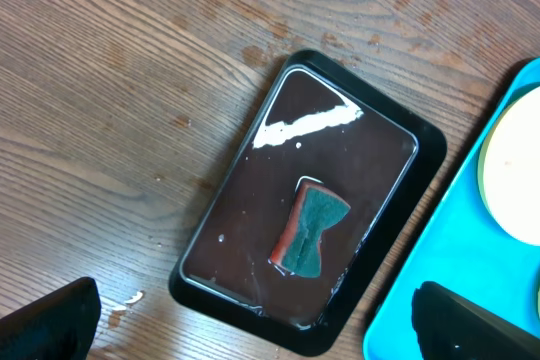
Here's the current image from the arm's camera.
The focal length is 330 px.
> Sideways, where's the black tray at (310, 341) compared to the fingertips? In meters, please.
right: 0.060
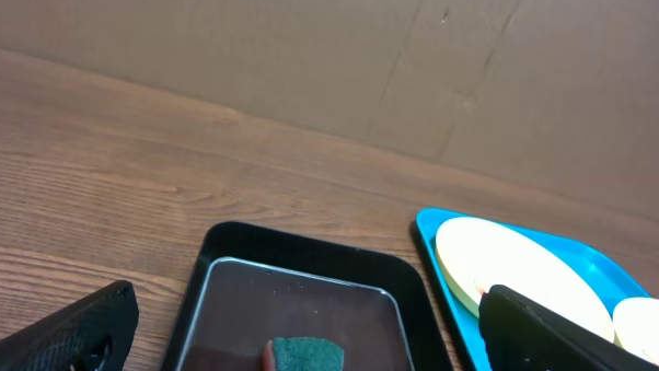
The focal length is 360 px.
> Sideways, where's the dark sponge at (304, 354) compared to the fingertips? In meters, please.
left: 0.003
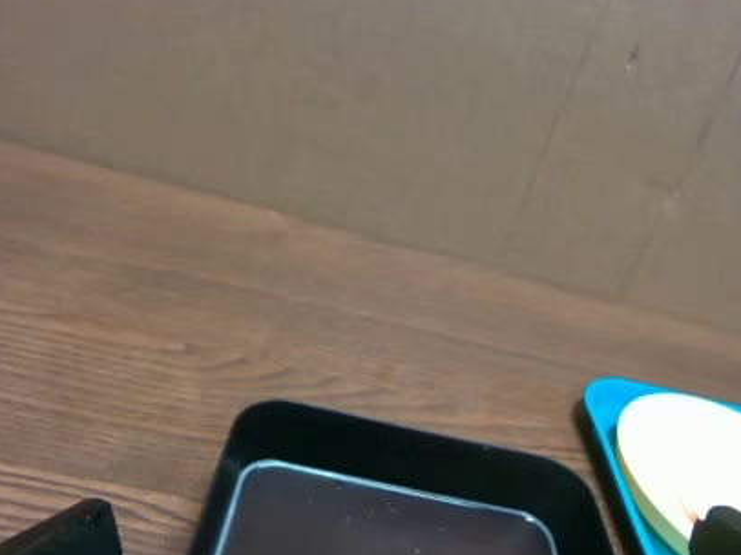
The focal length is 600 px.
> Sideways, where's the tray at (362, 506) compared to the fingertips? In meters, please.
left: 0.023
